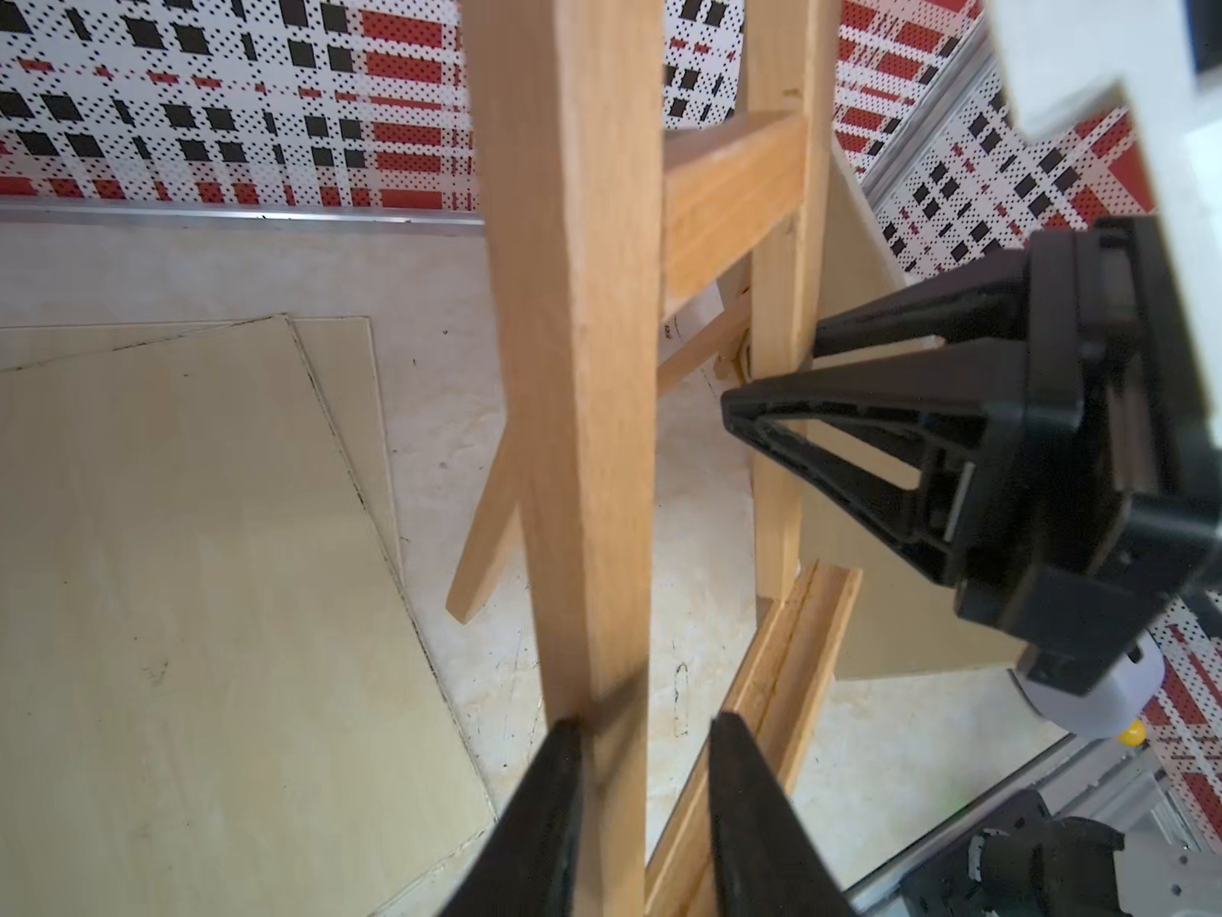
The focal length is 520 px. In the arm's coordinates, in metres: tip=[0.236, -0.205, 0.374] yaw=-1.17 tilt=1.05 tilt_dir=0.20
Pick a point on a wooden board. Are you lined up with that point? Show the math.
Wooden board: pixel (185, 740)
Spot straight below the gripper: (643, 745)
Error right in the image ≈ -0.194 m
Error up in the image ≈ 0.020 m
Image right, in the arm's axes = (cos(yaw), sin(yaw)) = (cos(-1.17), sin(-1.17)) = (0.390, -0.921)
Image up, in the arm's axes = (-sin(yaw), cos(yaw)) = (0.921, 0.390)
Move = error right × image right + error up × image up = -0.194 × (0.390, -0.921) + 0.020 × (0.921, 0.390) = (-0.057, 0.186) m
Goal = tip + move = (0.236, -0.205) + (-0.057, 0.186) = (0.179, -0.019) m
Distance to move = √((-0.057)² + 0.186²) = 0.195 m
Lined up (within 0.02 m)? 0.195 ≥ 0.02, so no
